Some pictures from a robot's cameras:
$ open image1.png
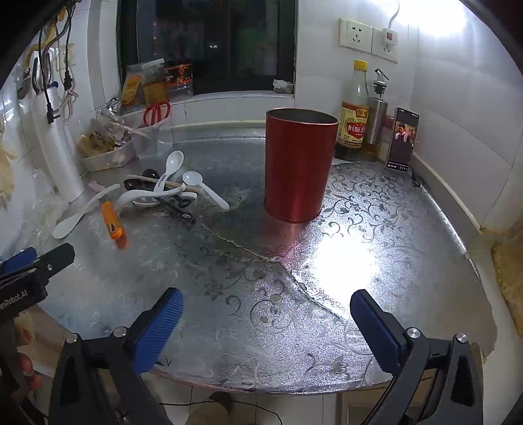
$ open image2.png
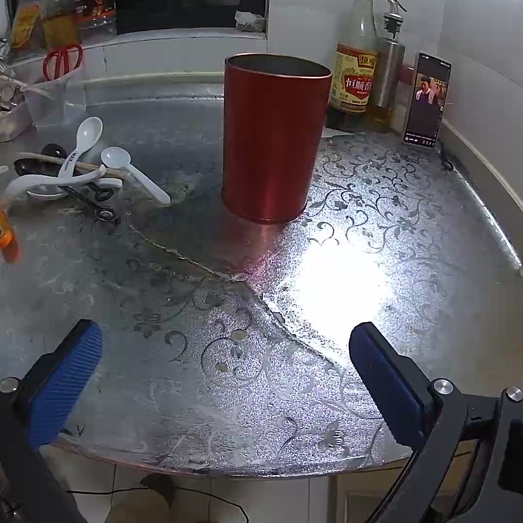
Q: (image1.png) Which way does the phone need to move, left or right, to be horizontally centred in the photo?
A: left
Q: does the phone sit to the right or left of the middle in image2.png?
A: right
